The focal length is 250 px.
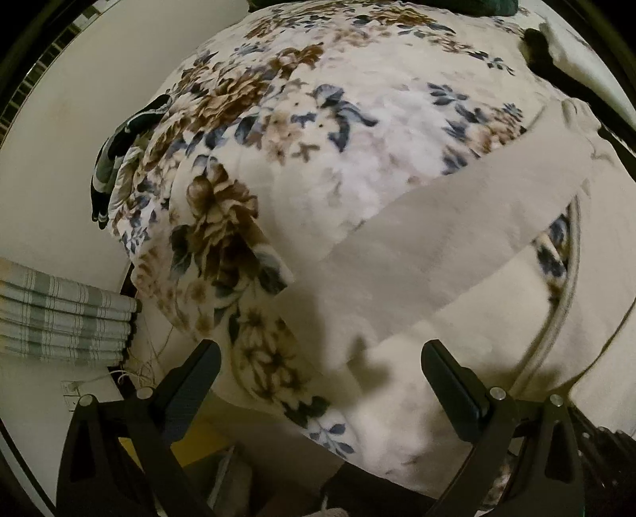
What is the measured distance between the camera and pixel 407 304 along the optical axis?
0.586ft

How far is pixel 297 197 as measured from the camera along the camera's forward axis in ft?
0.73

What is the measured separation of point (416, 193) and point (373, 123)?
9.5 cm

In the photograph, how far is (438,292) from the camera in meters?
0.17

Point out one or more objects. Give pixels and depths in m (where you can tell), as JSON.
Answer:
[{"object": "bed", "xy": [318, 130], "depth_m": 0.228}, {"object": "striped garment", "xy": [114, 158]}]

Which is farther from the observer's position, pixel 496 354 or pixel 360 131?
pixel 360 131

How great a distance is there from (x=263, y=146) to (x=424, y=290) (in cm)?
22.3

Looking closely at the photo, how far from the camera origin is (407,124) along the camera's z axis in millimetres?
202

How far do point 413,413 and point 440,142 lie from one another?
24.3cm

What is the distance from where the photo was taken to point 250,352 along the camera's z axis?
22.9cm

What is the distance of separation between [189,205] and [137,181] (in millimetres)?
206

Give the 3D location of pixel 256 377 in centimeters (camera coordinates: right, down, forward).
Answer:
(-6.4, 10.9, 22.2)

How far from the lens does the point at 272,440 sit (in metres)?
0.61

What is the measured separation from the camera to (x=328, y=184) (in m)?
0.21

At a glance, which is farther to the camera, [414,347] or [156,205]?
[156,205]

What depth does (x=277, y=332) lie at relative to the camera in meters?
0.22

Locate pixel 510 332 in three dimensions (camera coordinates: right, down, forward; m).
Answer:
(0.151, 0.050, 0.145)

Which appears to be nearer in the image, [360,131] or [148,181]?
[360,131]
